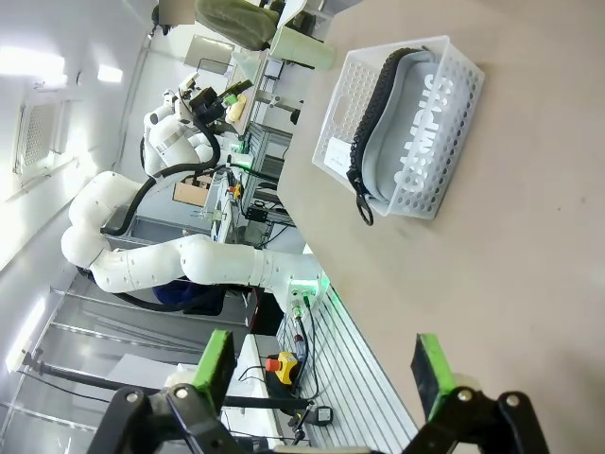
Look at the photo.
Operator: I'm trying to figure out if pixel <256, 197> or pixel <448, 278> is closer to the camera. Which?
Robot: pixel <448, 278>
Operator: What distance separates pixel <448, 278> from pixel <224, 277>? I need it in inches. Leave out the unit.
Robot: 26.6
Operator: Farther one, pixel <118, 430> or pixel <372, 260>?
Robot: pixel <372, 260>
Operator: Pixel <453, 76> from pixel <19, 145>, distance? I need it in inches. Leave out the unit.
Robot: 142.9
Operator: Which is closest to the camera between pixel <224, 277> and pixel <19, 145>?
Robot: pixel <224, 277>
